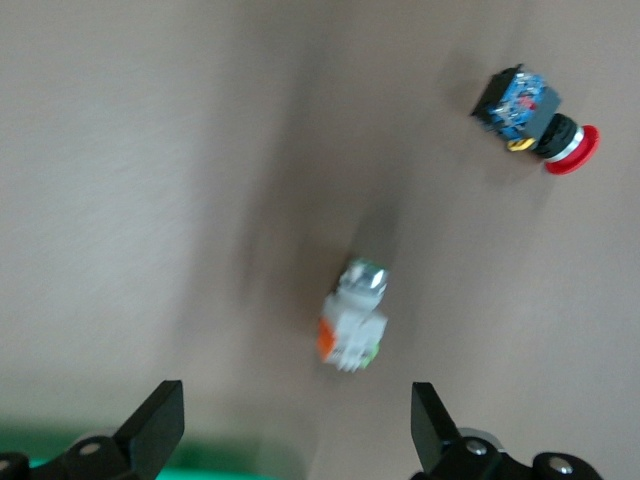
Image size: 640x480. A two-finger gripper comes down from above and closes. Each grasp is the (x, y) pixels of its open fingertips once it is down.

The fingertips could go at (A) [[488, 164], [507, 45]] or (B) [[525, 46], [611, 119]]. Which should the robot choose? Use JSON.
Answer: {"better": "A", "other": "misses"}

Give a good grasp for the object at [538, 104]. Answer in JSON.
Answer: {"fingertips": [[492, 177], [547, 67]]}

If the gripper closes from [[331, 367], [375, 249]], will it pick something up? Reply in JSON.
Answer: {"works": true}

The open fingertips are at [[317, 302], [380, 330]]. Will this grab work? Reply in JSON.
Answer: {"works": true}

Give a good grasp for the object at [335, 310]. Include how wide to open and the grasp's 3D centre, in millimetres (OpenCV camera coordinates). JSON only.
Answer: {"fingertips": [[312, 301], [385, 315]], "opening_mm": 52, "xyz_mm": [18, 42, 256]}

